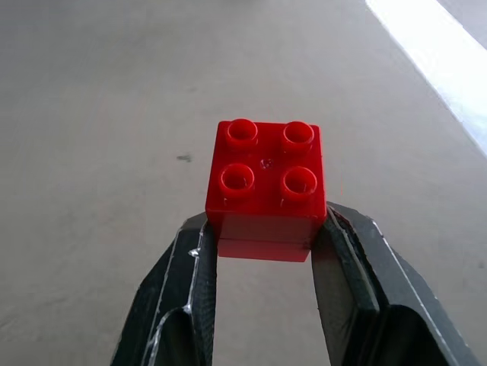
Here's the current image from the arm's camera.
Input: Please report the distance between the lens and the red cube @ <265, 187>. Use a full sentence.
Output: The distance between the lens and the red cube @ <265, 187> is 8 cm.
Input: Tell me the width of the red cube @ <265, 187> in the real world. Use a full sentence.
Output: To grasp the red cube @ <265, 187>, the gripper must open about 3 cm.
